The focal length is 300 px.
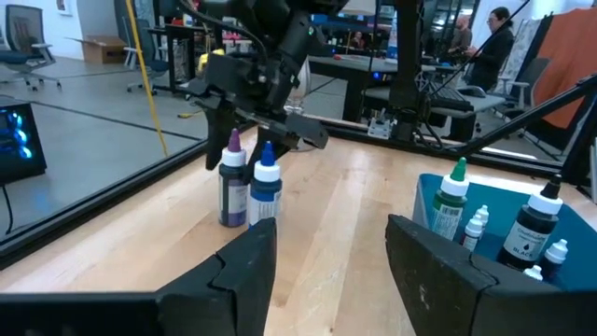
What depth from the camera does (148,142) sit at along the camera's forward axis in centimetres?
255.2

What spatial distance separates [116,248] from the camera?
313 mm

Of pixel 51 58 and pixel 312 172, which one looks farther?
pixel 51 58

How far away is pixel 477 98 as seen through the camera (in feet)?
3.79

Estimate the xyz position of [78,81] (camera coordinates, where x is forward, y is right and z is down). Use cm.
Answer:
(415.3, -308.8, -124.2)

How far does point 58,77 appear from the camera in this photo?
4.14 metres

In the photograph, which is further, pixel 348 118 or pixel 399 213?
pixel 348 118

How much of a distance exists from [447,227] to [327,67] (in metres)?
0.91

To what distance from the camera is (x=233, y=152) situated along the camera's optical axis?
1.110 ft

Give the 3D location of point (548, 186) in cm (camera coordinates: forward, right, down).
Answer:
(31.1, 25.9, 1.6)

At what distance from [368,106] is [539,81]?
144.18 inches

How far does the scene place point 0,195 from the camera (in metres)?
1.67

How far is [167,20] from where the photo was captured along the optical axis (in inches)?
139.49

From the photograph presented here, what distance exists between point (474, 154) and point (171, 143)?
8.022 ft

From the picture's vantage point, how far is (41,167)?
1.94m

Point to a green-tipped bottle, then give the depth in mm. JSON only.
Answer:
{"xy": [451, 198], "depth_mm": 326}

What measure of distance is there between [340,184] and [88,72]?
549.5 centimetres

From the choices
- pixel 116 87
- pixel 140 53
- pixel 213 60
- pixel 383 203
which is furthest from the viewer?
pixel 116 87
